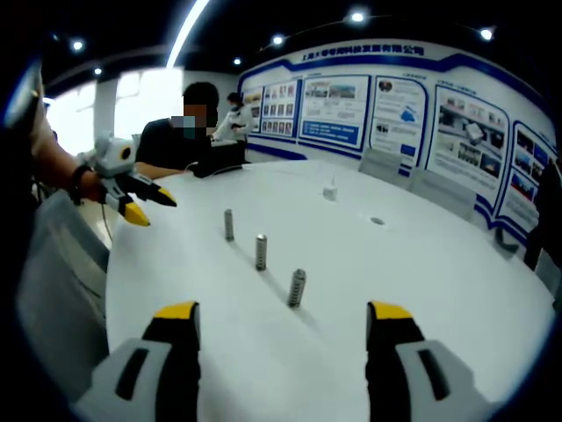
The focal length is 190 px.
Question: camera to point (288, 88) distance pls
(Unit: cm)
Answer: approximately 271.2 cm

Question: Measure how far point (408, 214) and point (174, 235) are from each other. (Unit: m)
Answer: approximately 0.680 m

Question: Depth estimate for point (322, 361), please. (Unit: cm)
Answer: approximately 14.6 cm

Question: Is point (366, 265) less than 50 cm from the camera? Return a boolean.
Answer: true

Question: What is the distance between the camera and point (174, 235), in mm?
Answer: approximately 316 mm

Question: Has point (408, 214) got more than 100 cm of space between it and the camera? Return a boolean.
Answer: false

